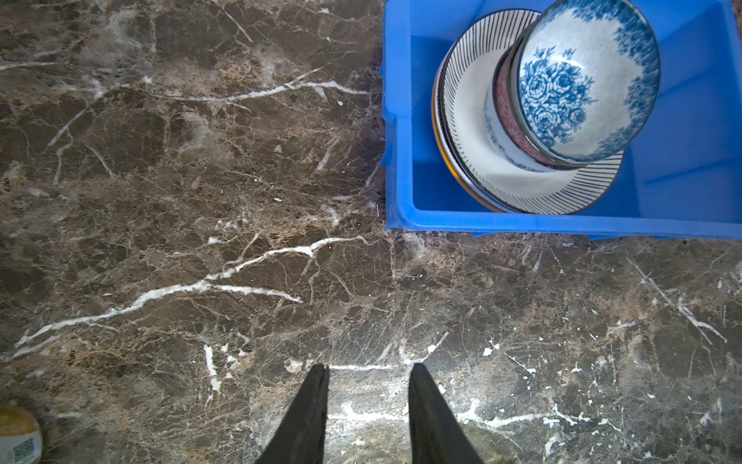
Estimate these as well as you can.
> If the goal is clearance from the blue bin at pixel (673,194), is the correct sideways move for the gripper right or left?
left
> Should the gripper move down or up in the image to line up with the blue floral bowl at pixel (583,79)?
up
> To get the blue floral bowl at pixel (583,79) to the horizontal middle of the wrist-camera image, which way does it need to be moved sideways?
left
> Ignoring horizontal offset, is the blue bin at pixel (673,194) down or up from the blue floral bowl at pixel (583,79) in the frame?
down
